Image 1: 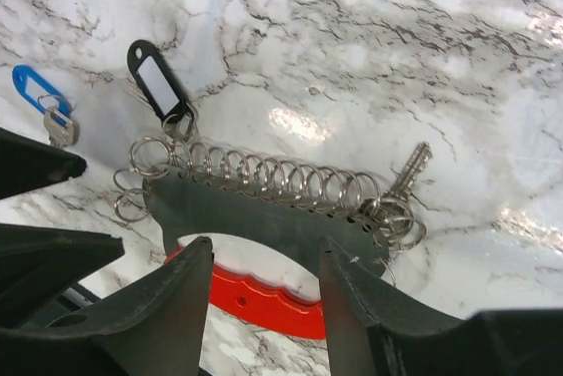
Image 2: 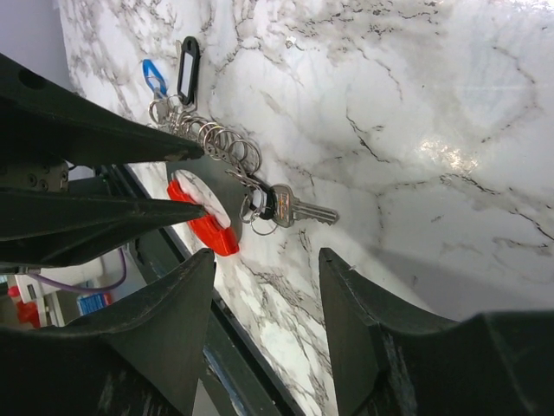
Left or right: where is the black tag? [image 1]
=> left
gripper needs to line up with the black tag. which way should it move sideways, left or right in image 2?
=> left
